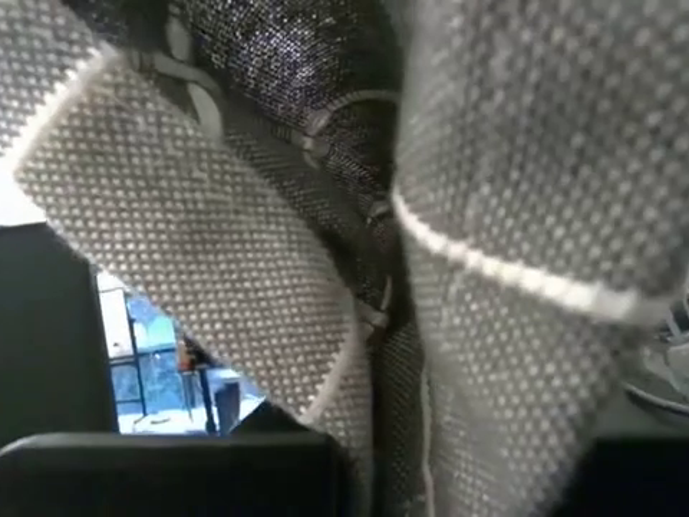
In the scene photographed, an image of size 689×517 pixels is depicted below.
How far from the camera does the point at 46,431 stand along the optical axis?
1485mm

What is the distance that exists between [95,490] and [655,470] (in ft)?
0.142

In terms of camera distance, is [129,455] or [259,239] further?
[259,239]

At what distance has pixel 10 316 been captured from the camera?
4.743 ft

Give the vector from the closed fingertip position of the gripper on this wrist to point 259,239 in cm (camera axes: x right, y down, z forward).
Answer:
(-1.0, -2.3, -5.4)

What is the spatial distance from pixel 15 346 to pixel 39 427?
11.36 inches

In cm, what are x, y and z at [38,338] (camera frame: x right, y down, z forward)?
(-104.1, 27.1, 148.0)

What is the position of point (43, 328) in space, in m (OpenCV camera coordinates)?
(-1.027, 0.238, 1.490)

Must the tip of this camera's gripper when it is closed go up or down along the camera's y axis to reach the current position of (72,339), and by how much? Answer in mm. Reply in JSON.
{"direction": "down", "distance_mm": 262}

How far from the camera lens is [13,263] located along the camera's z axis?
1464 mm

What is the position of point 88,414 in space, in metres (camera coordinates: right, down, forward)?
(-0.895, 0.545, 1.536)

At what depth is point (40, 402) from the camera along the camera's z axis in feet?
4.849

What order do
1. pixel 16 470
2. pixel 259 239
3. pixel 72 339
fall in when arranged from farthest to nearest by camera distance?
pixel 72 339 > pixel 259 239 > pixel 16 470

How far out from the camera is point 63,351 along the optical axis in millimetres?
1512

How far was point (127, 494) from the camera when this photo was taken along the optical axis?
1.36 inches

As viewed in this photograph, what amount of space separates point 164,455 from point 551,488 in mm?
30

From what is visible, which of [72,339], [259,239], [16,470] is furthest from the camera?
[72,339]

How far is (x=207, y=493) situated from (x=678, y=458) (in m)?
0.036

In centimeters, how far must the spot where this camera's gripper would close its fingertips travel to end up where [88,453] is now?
7.9

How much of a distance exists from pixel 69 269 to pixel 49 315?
0.557 ft

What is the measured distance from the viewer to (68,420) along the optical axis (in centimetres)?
151.2

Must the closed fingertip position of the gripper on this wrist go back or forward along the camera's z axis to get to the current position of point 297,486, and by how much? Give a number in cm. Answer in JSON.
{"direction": "back", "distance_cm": 7.4}

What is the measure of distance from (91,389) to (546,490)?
1.808m

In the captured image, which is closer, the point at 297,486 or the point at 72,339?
the point at 297,486

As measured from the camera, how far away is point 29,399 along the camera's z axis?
146.3cm

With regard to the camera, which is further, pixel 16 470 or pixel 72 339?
pixel 72 339

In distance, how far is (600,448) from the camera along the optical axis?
0.037m
